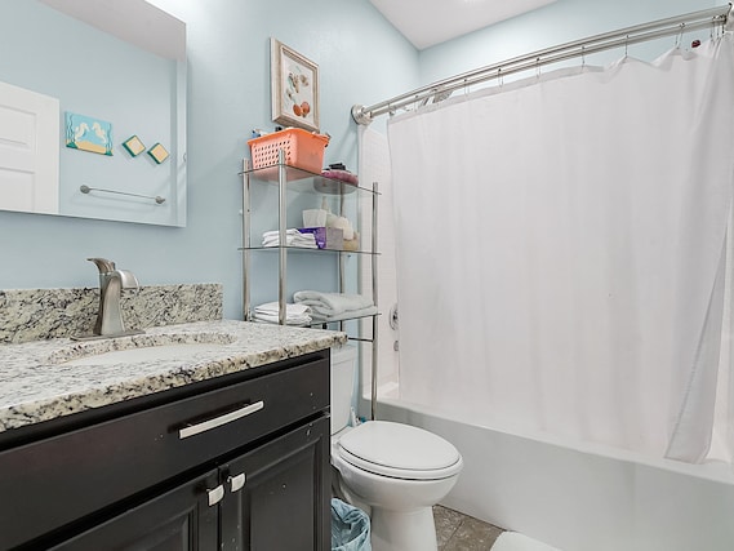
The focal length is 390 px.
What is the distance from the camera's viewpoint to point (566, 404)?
5.41 ft

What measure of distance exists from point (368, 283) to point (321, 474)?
4.20ft

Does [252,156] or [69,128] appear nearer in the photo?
[69,128]

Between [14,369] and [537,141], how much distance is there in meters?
1.85

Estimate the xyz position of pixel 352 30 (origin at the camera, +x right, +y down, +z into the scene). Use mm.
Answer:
(-79, -1337, 2103)

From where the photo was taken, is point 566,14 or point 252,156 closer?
point 252,156

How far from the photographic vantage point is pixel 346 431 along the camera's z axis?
163 centimetres

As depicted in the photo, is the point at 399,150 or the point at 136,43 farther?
the point at 399,150

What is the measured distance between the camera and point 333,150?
1.99 metres

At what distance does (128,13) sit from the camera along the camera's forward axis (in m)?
1.15

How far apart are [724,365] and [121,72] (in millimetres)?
2501

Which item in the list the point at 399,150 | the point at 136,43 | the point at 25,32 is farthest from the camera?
the point at 399,150

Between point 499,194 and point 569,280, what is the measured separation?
1.57ft

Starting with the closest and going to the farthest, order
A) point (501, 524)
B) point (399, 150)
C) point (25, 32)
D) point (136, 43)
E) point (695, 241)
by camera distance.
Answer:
point (25, 32) < point (136, 43) < point (695, 241) < point (501, 524) < point (399, 150)

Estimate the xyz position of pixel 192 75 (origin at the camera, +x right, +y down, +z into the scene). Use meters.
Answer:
(-0.61, -0.70, 1.34)

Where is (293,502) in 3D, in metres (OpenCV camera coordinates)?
(-0.17, 0.53, 0.89)

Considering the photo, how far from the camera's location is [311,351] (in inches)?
37.6

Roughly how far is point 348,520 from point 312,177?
4.33 ft

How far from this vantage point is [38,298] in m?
0.96

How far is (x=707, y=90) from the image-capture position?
1380 mm

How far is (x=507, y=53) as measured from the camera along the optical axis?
2370 millimetres

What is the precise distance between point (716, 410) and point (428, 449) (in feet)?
4.31

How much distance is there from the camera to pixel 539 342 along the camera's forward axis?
1688 mm
